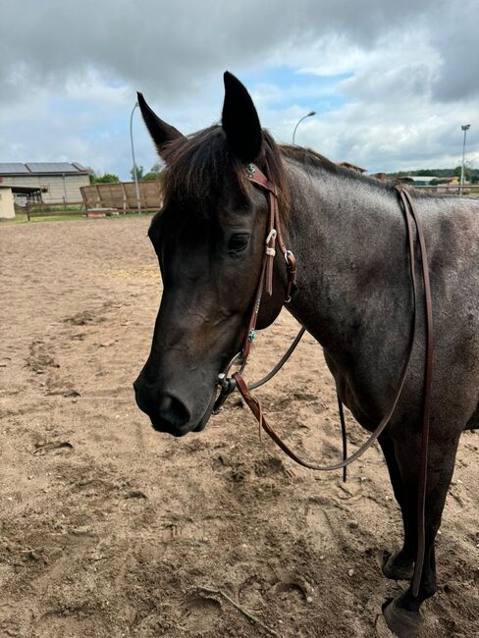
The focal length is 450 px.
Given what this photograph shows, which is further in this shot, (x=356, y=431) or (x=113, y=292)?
(x=113, y=292)

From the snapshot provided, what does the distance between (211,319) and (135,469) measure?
8.20 feet

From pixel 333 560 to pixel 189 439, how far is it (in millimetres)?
1750

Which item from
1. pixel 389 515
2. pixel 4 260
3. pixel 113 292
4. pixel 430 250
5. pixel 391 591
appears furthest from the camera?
pixel 4 260

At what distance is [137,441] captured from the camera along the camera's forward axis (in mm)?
4137

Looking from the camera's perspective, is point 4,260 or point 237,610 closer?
point 237,610

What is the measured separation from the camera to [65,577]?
2.72 m

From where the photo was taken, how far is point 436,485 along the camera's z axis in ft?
7.41

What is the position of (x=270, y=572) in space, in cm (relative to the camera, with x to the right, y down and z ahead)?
(19, 156, 277)

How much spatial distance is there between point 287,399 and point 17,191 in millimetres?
56967

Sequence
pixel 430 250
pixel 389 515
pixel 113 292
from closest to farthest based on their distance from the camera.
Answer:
pixel 430 250 < pixel 389 515 < pixel 113 292

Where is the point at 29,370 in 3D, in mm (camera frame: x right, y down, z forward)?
(-2659, 654, 5699)

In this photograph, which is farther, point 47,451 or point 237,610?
point 47,451

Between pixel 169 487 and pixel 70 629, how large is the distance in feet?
4.05

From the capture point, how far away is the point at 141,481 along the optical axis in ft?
11.9

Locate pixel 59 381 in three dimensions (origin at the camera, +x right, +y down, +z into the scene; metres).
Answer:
(-2.17, 0.75, 5.42)

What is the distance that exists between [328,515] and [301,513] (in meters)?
0.19

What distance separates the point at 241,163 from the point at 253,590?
7.83ft

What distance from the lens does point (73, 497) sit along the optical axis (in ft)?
11.3

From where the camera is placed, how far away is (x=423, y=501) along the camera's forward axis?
2.18m

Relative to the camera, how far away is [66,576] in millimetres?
2729

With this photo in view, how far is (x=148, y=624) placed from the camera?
2436 millimetres

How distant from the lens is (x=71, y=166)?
77.6m
